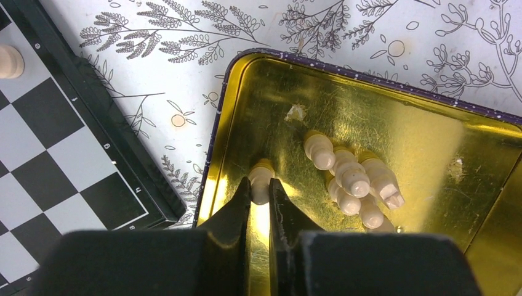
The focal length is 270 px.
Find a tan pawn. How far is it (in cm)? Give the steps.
Location: (13, 69)
Endpoints: (12, 46), (12, 78)
Apparent size = 78 − 46 = 32 px
True size ≈ 1.7 cm
Distance from the camera = focal length × true size / apparent size = 270 × 1.7 / 32 = 14.3 cm
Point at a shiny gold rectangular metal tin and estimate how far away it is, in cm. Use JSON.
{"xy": [425, 135], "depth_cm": 15.6}
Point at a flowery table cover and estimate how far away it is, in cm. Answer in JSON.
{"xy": [160, 45], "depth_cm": 15.5}
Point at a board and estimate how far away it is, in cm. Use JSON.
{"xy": [82, 181], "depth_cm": 16.5}
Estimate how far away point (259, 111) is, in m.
0.158
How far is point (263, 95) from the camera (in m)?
0.155
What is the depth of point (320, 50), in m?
0.151
